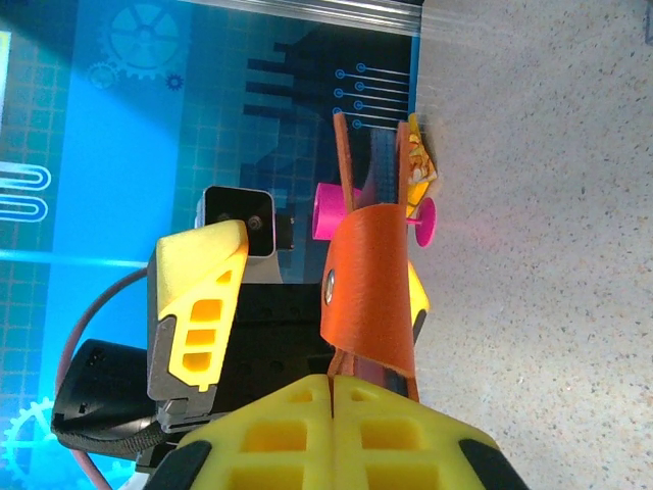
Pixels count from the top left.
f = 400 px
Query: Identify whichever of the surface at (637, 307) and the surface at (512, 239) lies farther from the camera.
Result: The surface at (512, 239).
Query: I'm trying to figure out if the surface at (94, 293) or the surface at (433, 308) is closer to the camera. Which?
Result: The surface at (433, 308).
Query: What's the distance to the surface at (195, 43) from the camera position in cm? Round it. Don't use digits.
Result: Seventy-one centimetres.
